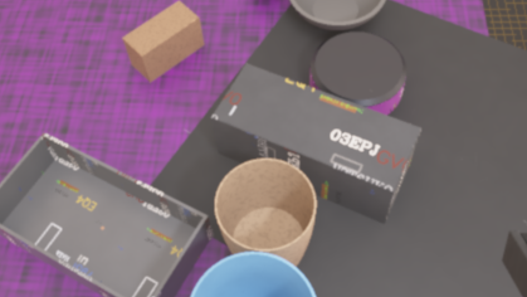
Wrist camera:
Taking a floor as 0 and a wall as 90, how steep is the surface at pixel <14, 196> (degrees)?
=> 89
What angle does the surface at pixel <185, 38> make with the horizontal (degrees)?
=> 90
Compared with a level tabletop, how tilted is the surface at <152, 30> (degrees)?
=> 0
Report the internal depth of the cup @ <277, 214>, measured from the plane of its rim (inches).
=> 3
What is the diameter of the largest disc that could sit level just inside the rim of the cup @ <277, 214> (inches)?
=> 3
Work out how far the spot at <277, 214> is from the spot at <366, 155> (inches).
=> 4
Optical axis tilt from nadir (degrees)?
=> 31
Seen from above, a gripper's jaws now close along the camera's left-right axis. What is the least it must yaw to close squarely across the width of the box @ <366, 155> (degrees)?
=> 60
